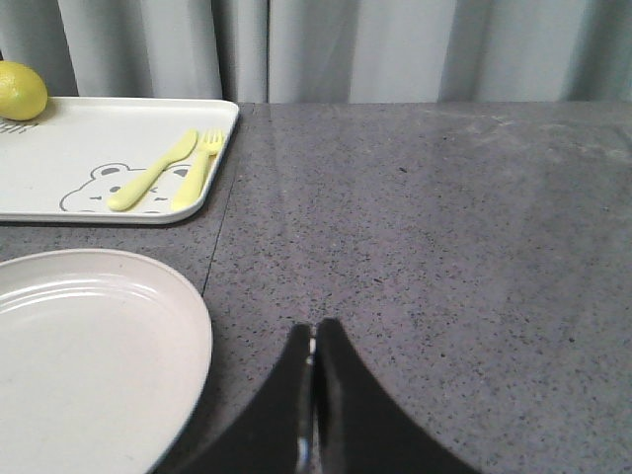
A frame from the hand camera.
<question>Say which is more distant from the camera: the point at (327, 69) or the point at (293, 308). Format: JSON</question>
<answer>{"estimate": "point at (327, 69)"}</answer>
<question>Range to the point at (492, 99)? Use cm. Format: JSON</question>
<answer>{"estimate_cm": 68.0}</answer>
<question>i need the depth for the point at (613, 421)
Use cm. Format: JSON</question>
<answer>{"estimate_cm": 25.8}</answer>
<question>Am I right that the point at (615, 406) is closer to the camera than the point at (227, 147), or not? Format: JSON</question>
<answer>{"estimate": true}</answer>
<question>the camera and the point at (78, 276) less than 71 cm apart? Format: JSON</question>
<answer>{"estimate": true}</answer>
